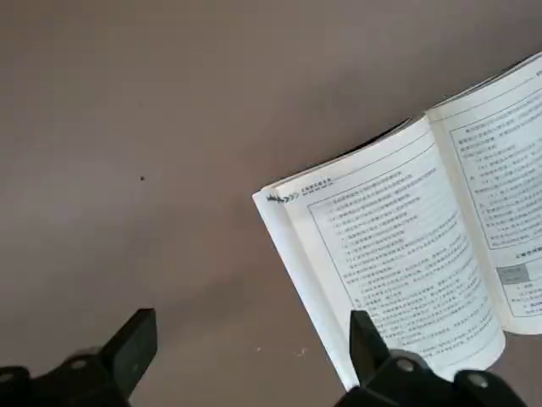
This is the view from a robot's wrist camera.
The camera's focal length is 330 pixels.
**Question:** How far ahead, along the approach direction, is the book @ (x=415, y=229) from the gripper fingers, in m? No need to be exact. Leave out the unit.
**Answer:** 0.12

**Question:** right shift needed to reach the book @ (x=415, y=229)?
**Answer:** yes

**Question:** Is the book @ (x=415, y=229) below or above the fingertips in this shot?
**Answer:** above

